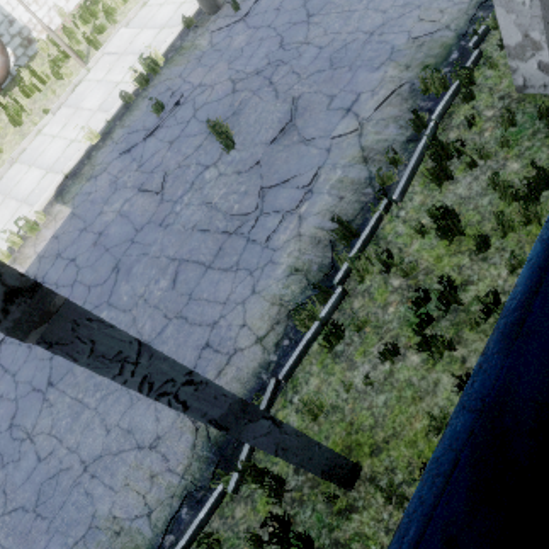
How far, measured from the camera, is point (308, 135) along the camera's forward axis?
9720mm

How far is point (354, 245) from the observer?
785cm

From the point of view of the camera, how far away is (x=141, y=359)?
3.70 meters

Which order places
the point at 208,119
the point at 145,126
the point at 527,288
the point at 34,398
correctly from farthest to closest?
1. the point at 145,126
2. the point at 208,119
3. the point at 34,398
4. the point at 527,288

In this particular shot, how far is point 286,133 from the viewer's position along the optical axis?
1019 cm

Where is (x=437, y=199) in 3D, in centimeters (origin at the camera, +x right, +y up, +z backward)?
(233, 105, -744)

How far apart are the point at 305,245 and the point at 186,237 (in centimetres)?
269

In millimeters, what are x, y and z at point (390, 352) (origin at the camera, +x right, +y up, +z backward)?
(1434, -957, -6448)

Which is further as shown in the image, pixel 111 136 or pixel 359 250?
pixel 111 136

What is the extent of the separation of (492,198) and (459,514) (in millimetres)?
5137

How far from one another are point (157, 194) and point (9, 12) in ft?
40.6

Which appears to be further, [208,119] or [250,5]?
[250,5]

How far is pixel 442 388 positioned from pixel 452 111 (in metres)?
4.49

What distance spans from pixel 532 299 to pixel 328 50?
9.23 meters

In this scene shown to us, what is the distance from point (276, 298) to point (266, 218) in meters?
1.65

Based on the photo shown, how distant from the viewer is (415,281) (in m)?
6.94

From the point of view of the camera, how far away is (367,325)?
6997mm

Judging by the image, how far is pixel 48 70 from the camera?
18.7 metres

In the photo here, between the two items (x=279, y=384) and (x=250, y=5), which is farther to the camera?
(x=250, y=5)

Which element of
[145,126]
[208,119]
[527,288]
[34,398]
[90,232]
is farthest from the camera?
[145,126]

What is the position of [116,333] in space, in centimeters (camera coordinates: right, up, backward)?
(-94, -37, -353)

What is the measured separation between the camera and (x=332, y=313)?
7.39 m

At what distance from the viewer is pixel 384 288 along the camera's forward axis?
715cm
